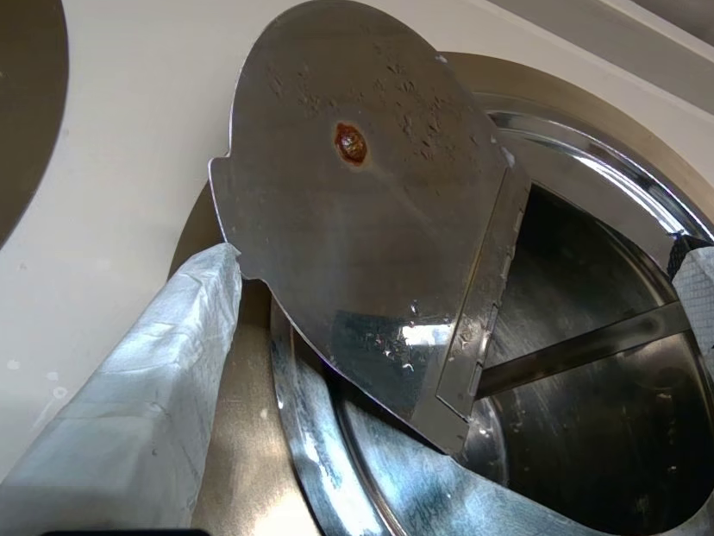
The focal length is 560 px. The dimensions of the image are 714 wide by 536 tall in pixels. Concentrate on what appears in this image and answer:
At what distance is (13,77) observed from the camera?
183 mm

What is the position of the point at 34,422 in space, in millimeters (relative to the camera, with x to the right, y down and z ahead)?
(-80, 39, 146)

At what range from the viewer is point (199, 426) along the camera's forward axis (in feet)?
0.307

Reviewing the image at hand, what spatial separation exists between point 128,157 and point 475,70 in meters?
0.147

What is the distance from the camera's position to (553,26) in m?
0.282

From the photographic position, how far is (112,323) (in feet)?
0.529

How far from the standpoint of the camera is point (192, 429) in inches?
3.57

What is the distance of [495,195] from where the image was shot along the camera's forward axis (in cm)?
21.7

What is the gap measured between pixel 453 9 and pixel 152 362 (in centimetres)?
24.4

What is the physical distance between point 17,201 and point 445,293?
12.8cm

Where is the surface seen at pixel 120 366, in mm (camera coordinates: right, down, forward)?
(-35, 15, 86)

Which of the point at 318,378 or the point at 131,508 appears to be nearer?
the point at 131,508

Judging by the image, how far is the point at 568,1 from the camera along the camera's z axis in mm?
269

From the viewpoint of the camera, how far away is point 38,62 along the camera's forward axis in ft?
0.616

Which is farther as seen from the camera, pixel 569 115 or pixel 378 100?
pixel 569 115

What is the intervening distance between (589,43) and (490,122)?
0.110 m

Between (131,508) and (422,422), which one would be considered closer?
(131,508)

